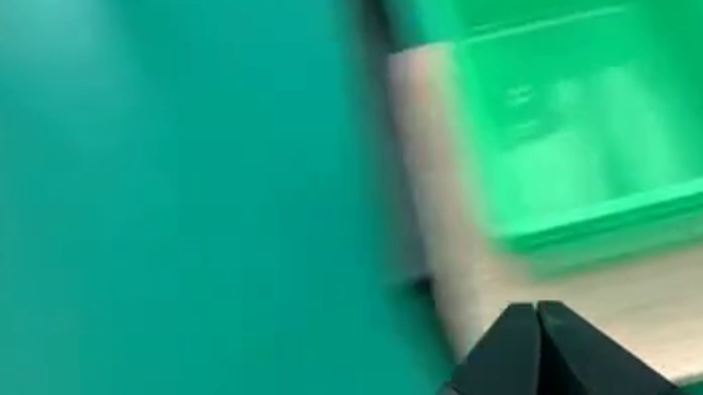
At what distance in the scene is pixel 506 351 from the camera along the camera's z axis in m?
0.08

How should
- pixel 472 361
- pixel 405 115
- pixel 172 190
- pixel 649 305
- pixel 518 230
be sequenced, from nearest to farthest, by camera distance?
pixel 472 361 < pixel 518 230 < pixel 649 305 < pixel 405 115 < pixel 172 190

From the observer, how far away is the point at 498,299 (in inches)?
10.04

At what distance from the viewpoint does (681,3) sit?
10.00 inches

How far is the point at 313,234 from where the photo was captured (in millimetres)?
346

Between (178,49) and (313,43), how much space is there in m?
0.09

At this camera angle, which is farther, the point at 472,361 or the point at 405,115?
the point at 405,115

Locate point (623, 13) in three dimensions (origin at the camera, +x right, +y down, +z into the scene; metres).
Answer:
(0.128, -0.088, 0.294)

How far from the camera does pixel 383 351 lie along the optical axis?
303 mm

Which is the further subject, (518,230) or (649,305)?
(649,305)

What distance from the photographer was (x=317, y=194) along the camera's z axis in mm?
359

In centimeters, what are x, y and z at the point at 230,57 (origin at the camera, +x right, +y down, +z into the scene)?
(-7.3, -8.7, 43.1)

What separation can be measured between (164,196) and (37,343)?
9.4cm

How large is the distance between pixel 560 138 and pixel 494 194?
0.292ft

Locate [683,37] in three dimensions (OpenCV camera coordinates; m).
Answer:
(0.138, -0.067, 0.255)

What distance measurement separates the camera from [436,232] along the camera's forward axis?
28.1 centimetres

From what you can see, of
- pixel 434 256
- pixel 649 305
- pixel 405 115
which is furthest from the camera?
pixel 405 115

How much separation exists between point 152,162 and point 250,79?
0.248ft

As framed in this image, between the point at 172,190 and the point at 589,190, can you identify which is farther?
the point at 172,190

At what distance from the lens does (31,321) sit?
0.36 metres

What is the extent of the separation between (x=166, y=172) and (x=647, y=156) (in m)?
0.26

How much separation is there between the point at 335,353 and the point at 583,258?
127 millimetres

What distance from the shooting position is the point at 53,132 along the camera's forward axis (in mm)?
427
